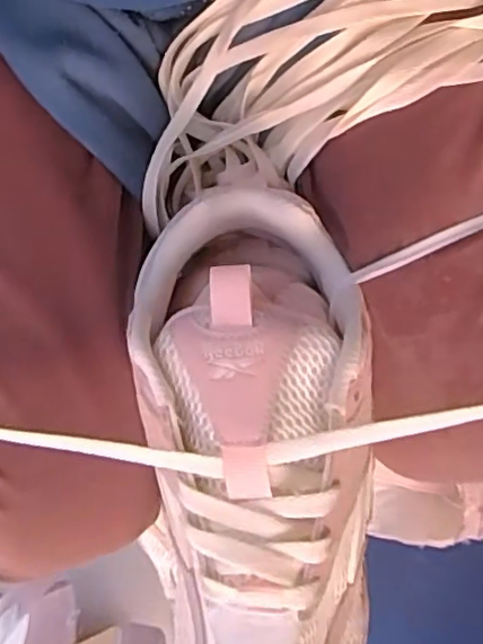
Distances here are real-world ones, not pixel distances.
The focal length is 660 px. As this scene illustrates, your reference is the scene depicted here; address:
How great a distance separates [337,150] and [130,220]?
104mm

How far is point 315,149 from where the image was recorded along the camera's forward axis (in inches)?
11.66

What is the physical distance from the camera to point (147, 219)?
0.323 metres

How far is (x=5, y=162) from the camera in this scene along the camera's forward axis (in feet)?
0.889

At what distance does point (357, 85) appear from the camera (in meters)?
0.279

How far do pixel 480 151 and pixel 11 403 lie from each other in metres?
0.221

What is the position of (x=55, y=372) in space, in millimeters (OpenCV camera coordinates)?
(-74, 17, 275)

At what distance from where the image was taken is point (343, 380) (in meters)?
0.257

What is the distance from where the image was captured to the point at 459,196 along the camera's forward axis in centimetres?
28.4

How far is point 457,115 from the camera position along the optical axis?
0.278m

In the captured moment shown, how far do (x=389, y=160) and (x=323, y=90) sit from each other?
4.5 cm

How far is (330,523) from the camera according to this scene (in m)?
0.267

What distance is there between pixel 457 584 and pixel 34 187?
1.913 ft

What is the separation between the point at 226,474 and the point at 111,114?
169 millimetres

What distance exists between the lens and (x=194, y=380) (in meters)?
0.257

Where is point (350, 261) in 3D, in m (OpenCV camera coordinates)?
(0.047, -0.029, 0.291)

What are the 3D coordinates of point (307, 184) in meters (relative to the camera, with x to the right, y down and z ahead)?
(0.032, -0.067, 0.312)

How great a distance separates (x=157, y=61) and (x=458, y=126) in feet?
0.497
